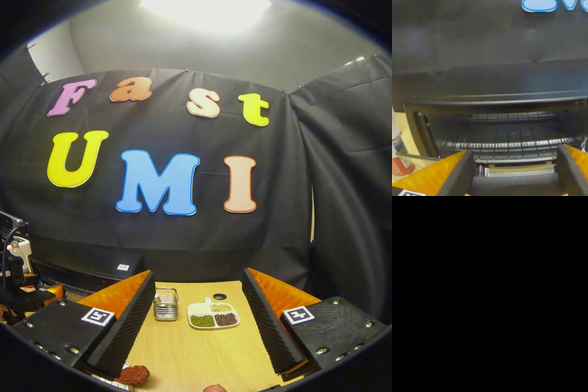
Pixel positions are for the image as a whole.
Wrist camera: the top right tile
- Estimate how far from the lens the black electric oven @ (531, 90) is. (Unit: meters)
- Maybe 0.248 meters.
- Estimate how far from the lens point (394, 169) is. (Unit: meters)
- Maybe 0.281 meters.
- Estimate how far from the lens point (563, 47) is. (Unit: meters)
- Maybe 0.530 meters.
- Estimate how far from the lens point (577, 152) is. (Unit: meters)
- Maybe 0.130 meters.
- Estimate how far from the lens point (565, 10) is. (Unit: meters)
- Maybe 0.486 meters.
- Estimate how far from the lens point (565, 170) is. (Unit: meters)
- Maybe 0.117 meters.
